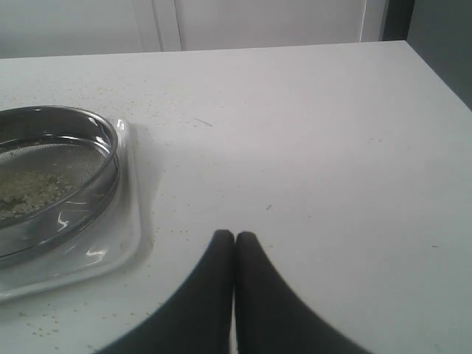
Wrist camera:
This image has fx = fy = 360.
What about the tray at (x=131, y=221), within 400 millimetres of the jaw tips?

Yep.

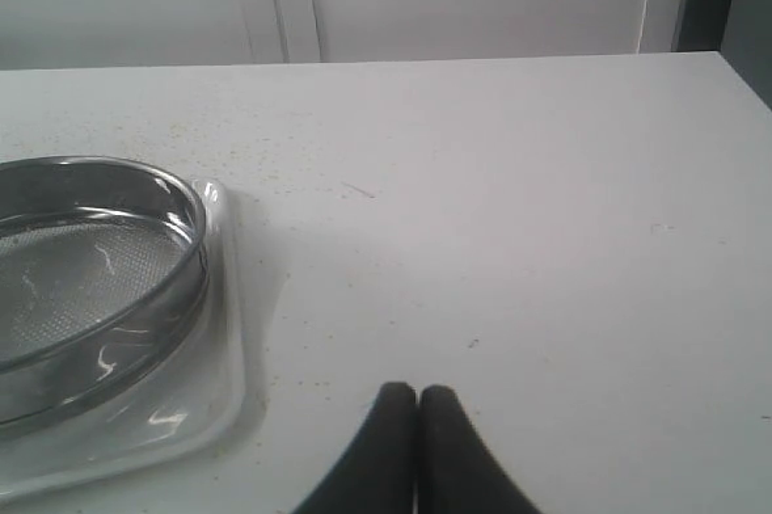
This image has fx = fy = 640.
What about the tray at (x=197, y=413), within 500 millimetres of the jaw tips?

Yep.

